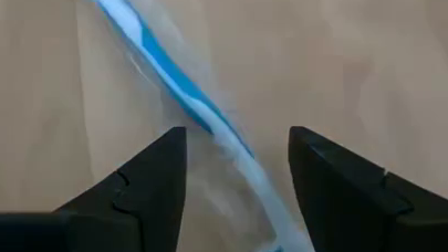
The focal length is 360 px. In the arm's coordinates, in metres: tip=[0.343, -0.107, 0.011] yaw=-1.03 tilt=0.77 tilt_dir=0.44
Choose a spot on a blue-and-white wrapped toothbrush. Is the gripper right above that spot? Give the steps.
Blue-and-white wrapped toothbrush: pixel (141, 44)
Going straight down, the gripper lands at: (231, 147)
Gap right in the image ≈ -0.032 m
Gap up in the image ≈ 0.034 m
Image right, in the arm's axes = (cos(yaw), sin(yaw)) = (cos(-1.03), sin(-1.03)) = (0.515, -0.857)
Image up, in the arm's axes = (-sin(yaw), cos(yaw)) = (0.857, 0.515)
Move = gap right × image right + gap up × image up = -0.032 × (0.515, -0.857) + 0.034 × (0.857, 0.515) = (0.013, 0.045) m
Target = tip + move = (0.343, -0.107) + (0.013, 0.045) = (0.356, -0.062) m
Distance to move = √(0.013² + 0.045²) = 0.047 m
Lined up (within 0.02 m)? 0.047 ≥ 0.02, so no
